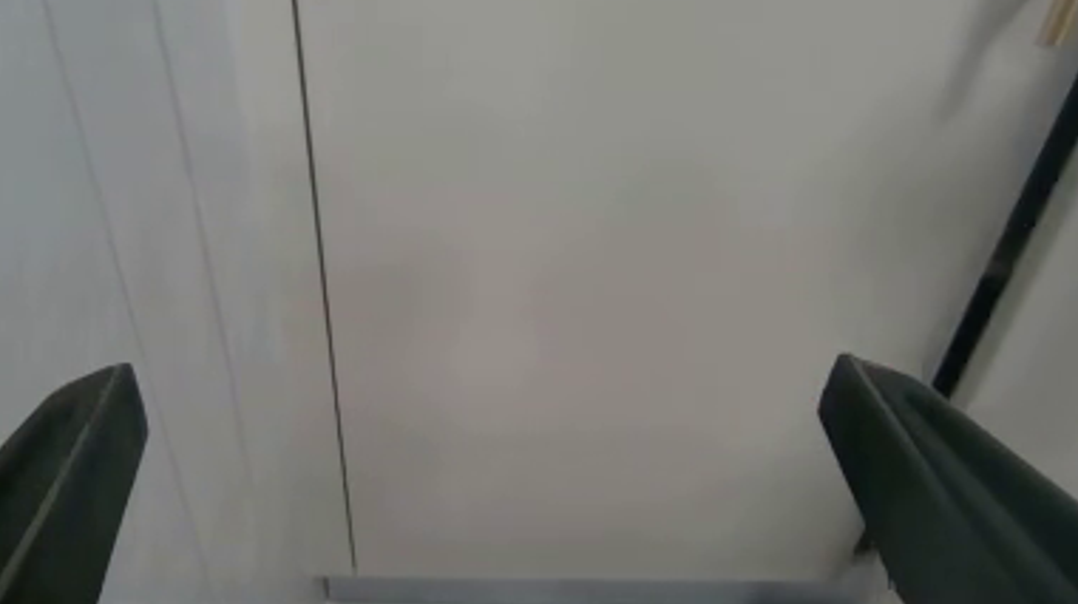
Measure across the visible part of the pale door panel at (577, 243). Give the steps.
Actual size ≈ 38.1 cm
Opposite edges: (327, 243), (991, 243)
Size in the image = 991 − 327 = 664 px
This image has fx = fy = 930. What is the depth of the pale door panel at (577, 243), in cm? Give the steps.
Distance = focal length × actual size / size in the image = 930 × 38.1 / 664 = 53.4 cm
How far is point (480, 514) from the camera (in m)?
0.68
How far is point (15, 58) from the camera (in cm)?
21.7
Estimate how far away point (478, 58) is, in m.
0.45
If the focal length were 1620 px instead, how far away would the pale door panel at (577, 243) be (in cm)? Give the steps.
Distance = focal length × actual size / size in the image = 1620 × 38.1 / 664 = 93.0 cm
